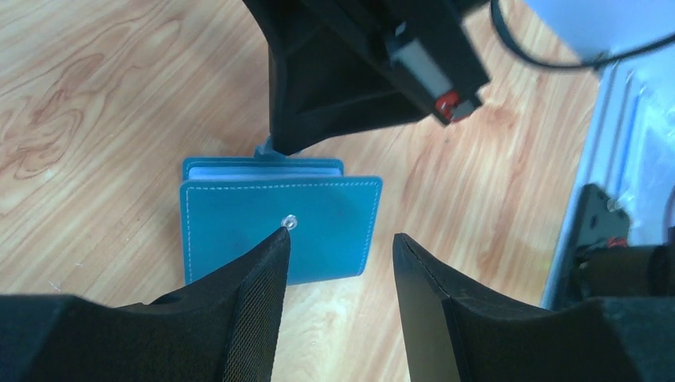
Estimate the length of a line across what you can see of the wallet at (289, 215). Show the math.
Real span ≈ 10.3 cm
Edges: (181, 214), (376, 217)
Span in pixels = sqrt((376 - 181)^2 + (217 - 214)^2) = 195 px
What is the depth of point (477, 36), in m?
0.343
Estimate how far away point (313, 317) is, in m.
0.220
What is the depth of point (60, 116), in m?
0.187
